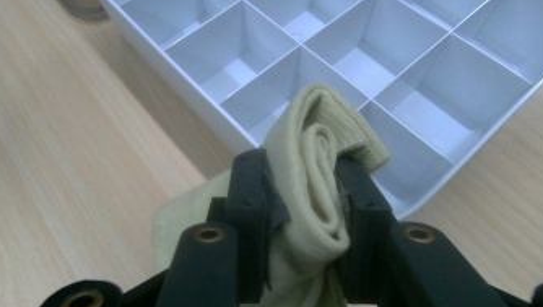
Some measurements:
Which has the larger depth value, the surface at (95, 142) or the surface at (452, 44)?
The surface at (95, 142).
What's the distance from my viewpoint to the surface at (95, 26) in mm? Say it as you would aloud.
Three hundred thirty-two millimetres.
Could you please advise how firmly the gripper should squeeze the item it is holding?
Gently but securely; it's soft.
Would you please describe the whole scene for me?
A black gripper is holding a bunched, pale-yellow piece of knitted fabric above a light wood-grain surface. Behind it sits a white tray divided into square compartments, and the compartments in view look empty.
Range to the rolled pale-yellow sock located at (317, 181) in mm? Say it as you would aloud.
Eighty-six millimetres.
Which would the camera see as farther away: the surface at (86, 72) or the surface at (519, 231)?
The surface at (86, 72).
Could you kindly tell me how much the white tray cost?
I can't tell from the photo.
